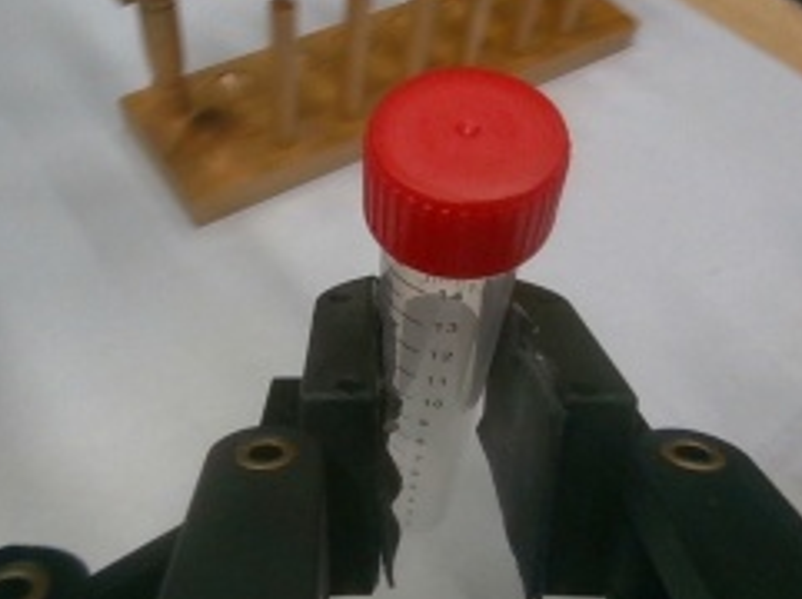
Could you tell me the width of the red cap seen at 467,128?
Best guess: 1.6 cm.
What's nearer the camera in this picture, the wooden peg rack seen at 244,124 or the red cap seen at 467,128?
It's the red cap.
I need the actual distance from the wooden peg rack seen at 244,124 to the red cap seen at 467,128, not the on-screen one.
Somewhere around 24.1 cm.
